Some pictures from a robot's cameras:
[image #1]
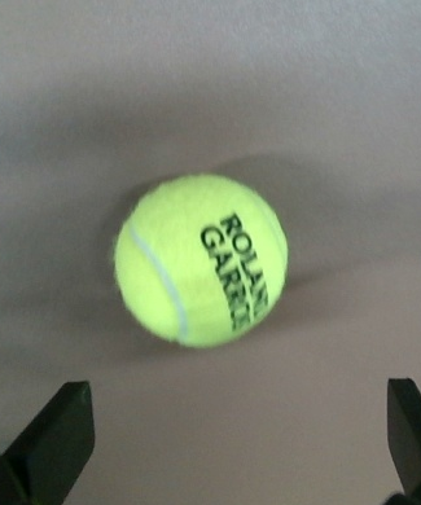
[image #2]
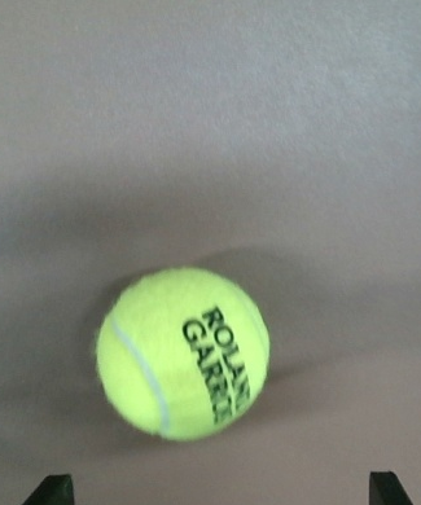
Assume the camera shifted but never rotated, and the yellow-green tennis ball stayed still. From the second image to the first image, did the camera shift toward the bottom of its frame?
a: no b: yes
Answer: b
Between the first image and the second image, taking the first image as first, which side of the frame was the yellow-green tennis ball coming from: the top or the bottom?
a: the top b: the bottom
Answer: a
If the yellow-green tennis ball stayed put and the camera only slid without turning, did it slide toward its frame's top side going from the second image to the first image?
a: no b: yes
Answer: a
